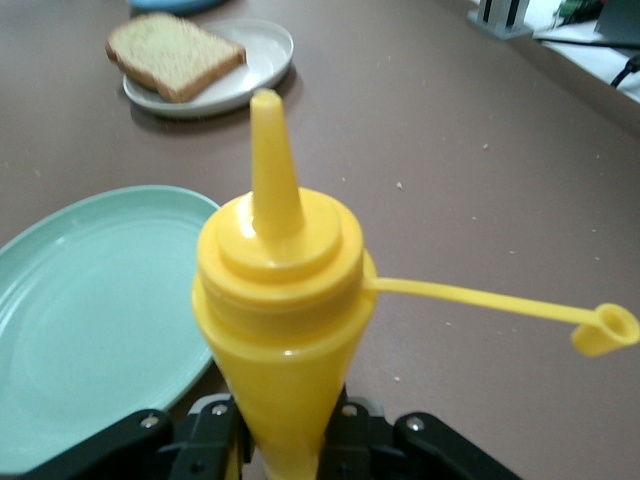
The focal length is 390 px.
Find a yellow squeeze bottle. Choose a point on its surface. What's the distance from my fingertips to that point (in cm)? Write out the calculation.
Where the fingertips would meet: at (296, 382), depth ≈ 16.4 cm
Yellow squeeze bottle: at (283, 307), depth ≈ 6.6 cm
Forward = object depth − fingertip depth = 6.6 − 16.4 = -9.8 cm
Right of the fingertips ≈ 0.4 cm
Down from the fingertips ≈ -4.9 cm
Total distance = √(forward² + right² + down²) = √((-9.8)² + 0.4² + (-4.9)²) = 11.0 cm
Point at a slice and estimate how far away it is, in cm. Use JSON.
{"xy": [163, 50], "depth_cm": 45.2}
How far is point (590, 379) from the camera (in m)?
0.20
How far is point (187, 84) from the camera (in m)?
0.42
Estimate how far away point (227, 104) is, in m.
0.39
